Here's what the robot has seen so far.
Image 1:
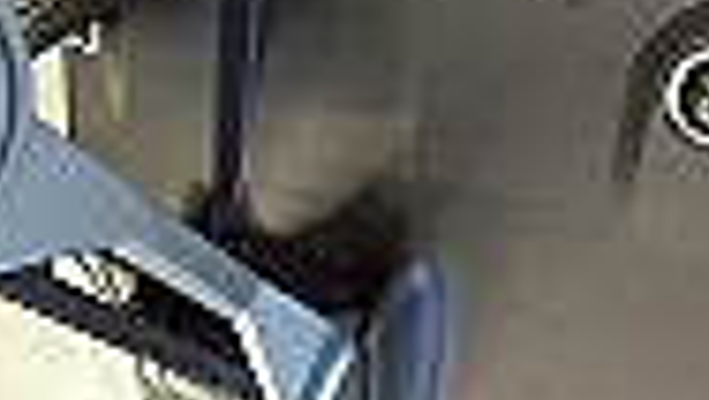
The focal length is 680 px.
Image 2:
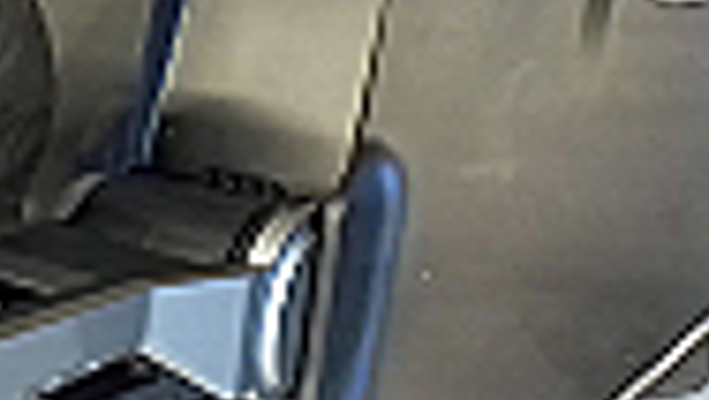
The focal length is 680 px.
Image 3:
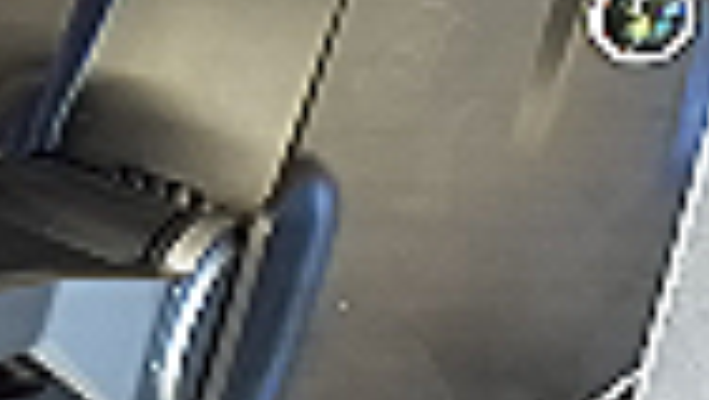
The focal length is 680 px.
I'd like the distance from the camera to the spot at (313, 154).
0.414 meters
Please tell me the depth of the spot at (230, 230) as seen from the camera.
0.372 meters
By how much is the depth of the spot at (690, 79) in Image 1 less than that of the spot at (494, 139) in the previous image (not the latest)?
0.072 meters
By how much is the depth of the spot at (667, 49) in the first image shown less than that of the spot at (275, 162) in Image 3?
0.090 meters
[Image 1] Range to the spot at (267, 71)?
0.561 meters
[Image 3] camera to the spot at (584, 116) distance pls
0.404 meters
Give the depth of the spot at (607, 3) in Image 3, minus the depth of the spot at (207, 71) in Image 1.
-0.151 meters
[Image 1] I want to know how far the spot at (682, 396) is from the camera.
0.405 meters
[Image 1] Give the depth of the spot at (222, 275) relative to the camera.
0.387 meters
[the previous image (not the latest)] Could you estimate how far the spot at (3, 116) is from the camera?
0.356 meters
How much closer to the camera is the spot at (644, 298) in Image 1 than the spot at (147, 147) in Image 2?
0.124 meters
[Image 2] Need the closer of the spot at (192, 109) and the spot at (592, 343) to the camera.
the spot at (592, 343)
